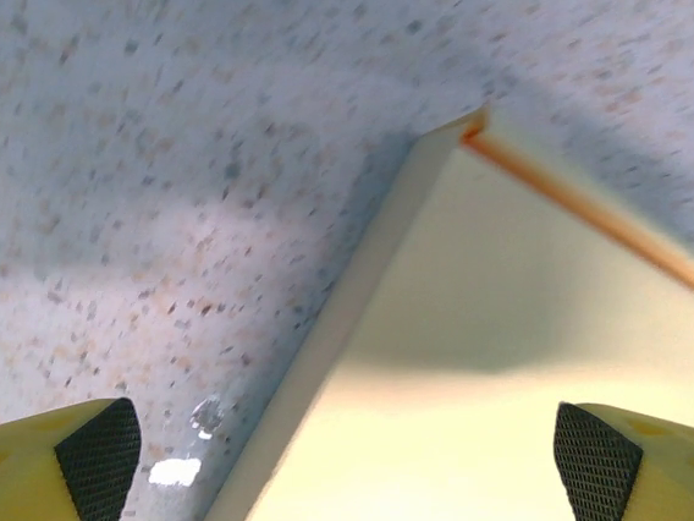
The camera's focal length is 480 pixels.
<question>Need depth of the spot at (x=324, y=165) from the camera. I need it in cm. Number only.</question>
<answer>13.1</answer>
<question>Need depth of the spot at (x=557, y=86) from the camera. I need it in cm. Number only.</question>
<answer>13.8</answer>
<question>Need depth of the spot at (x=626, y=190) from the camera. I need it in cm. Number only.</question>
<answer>14.8</answer>
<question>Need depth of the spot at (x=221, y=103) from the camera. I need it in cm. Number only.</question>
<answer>12.4</answer>
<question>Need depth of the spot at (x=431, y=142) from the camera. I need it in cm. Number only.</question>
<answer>11.6</answer>
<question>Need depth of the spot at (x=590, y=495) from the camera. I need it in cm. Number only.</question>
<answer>8.3</answer>
